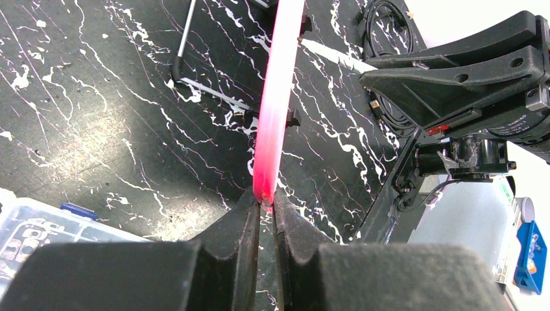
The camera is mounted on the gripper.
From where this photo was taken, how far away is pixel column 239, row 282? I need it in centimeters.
5.0 cm
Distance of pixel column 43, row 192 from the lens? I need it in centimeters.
23.4 cm
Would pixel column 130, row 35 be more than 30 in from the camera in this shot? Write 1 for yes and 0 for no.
0
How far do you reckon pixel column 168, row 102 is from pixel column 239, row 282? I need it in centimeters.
28.2 cm
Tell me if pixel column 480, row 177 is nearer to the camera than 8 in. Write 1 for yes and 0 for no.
0
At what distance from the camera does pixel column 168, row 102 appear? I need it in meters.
0.299 m
